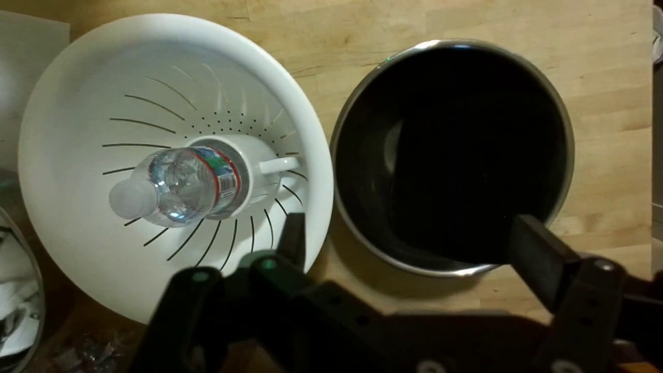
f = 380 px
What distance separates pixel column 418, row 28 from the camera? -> 428 millimeters
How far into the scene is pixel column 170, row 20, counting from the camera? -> 290 millimeters
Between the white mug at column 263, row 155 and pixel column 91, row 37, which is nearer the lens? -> Pixel column 91, row 37
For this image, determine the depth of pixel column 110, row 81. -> 337 millimeters
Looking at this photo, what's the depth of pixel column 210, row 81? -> 408 millimeters
